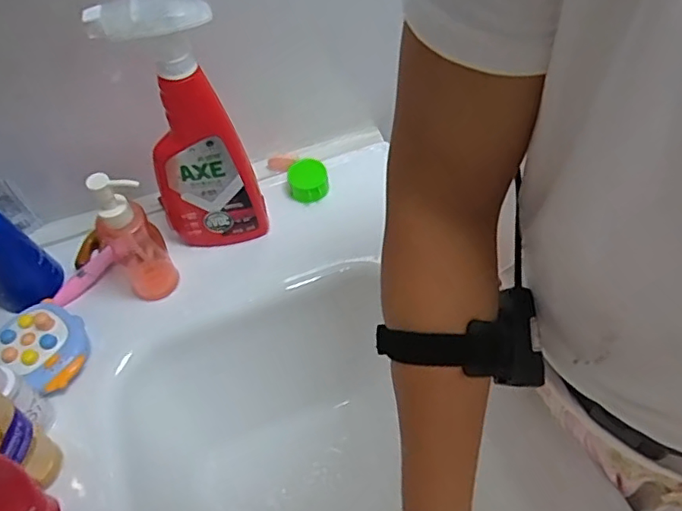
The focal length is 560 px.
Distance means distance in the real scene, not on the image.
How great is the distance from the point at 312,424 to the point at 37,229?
1.188ft

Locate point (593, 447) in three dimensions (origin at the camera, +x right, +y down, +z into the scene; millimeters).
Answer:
(200, 152, 440)

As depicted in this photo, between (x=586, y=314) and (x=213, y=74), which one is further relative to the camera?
(x=213, y=74)

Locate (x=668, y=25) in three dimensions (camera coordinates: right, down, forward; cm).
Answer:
(11.4, -8.0, 19.4)

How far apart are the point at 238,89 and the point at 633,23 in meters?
0.47

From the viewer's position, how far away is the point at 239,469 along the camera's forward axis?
22.58 inches

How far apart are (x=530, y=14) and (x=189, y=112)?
31.7 cm

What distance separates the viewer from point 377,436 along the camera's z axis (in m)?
0.60

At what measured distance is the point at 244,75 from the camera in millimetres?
601

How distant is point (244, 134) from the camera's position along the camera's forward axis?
2.138 ft

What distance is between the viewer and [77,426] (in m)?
0.52

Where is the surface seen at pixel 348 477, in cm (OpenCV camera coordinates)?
(0.8, 23.4, 58.5)

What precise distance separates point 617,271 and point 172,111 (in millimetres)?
361

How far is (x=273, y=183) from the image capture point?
2.155 ft

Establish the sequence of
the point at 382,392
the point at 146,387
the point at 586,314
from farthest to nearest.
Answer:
the point at 382,392
the point at 146,387
the point at 586,314

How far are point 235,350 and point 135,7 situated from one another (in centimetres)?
32.9

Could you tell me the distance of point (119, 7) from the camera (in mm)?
402

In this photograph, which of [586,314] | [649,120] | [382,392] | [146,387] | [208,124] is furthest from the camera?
[382,392]

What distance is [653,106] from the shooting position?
21.5cm

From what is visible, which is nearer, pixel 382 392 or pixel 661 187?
pixel 661 187

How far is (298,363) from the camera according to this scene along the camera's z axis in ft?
1.95

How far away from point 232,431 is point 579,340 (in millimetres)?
374

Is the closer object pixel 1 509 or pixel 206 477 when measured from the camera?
pixel 1 509
